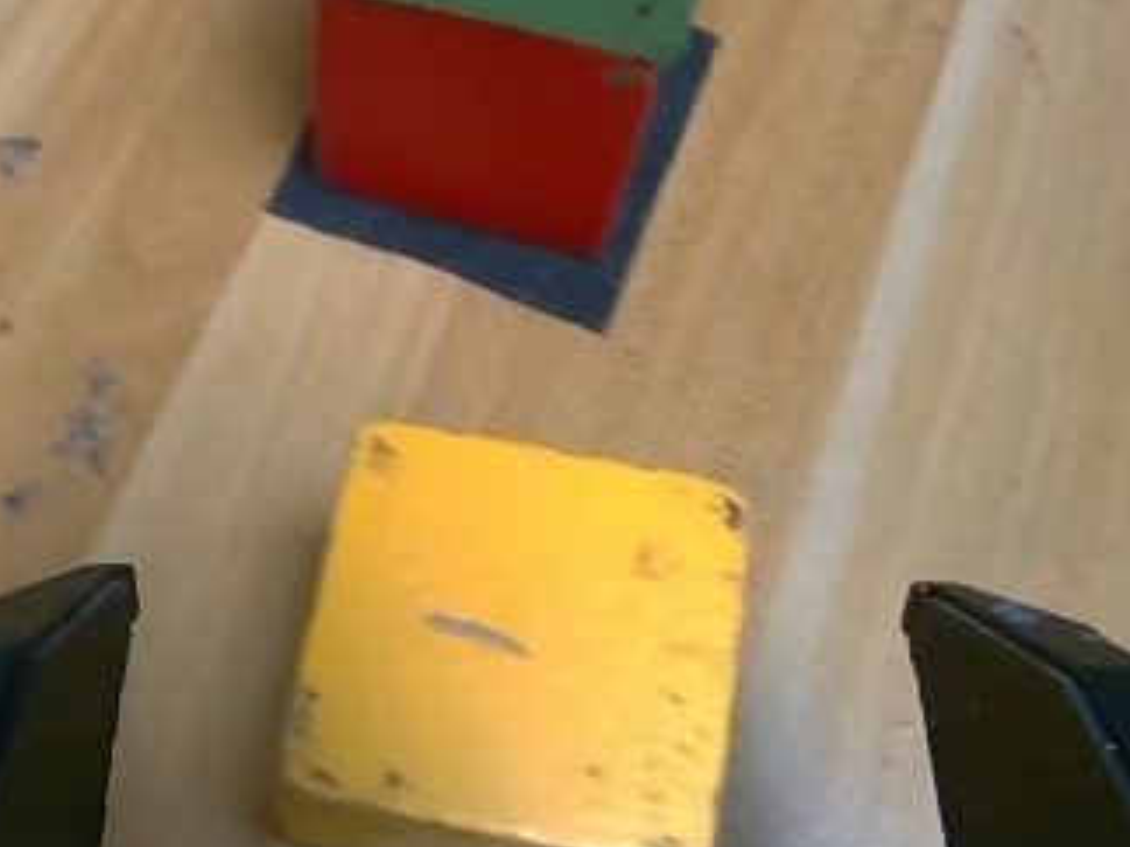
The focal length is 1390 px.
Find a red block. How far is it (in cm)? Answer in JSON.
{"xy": [453, 117], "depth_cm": 16.7}
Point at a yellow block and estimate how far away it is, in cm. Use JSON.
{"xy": [516, 684], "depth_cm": 12.7}
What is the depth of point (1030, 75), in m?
0.201
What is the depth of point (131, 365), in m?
0.176
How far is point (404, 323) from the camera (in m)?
0.180
